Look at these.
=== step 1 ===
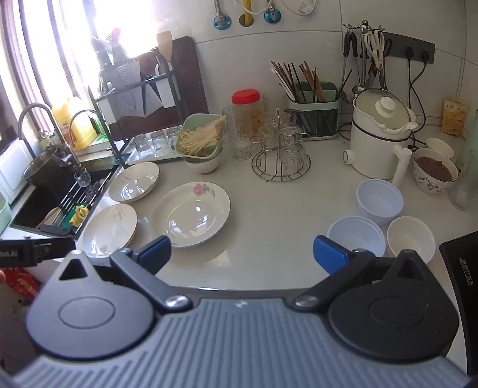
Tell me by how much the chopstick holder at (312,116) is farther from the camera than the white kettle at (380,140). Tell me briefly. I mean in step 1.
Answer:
Around 20.5cm, I think.
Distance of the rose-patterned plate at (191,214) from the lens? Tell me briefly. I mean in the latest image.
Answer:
Close to 52.8cm.
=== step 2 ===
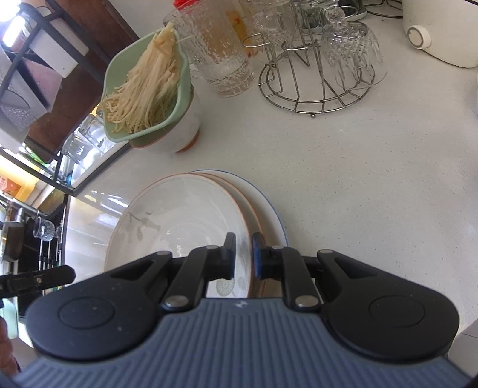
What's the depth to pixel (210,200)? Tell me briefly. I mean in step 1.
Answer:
Maybe 54.6cm.
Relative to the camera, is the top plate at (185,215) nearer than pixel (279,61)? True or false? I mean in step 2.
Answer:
true
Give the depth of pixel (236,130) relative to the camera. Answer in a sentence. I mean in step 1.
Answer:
It's 61.2cm away.
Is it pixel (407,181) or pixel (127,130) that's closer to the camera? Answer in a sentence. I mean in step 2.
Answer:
It looks like pixel (407,181) is nearer.
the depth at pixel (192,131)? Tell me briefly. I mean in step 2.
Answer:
28.0cm.
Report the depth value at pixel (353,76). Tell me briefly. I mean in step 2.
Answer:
Around 24.8cm.
